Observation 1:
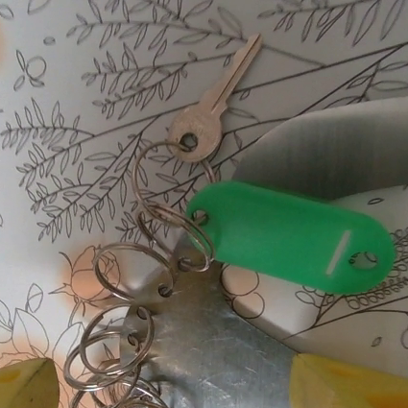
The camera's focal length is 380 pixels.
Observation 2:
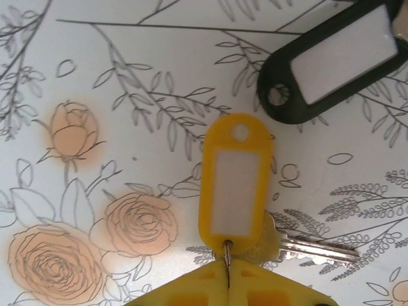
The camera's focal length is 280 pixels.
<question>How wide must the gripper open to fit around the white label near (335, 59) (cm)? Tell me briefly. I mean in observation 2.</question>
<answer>Maybe 1.4 cm.</answer>
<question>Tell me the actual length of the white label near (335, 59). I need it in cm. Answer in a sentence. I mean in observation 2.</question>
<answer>I'd say 2.9 cm.</answer>
